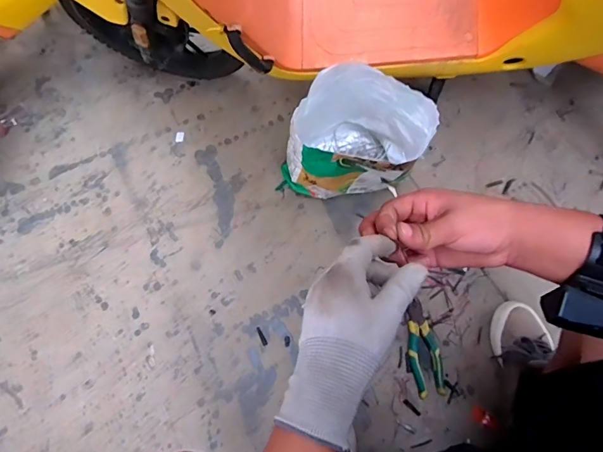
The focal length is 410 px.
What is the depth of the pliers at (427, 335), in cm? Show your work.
Edge pixels: (418, 299), (438, 393)
True span across the view ≈ 18.5 cm
Span in the image = √((438 − 418)² + (393 − 299)²) = 96 px
Distance from the camera = focal length × true span / span in the image = 410 × 18.5 / 96 = 79.0 cm
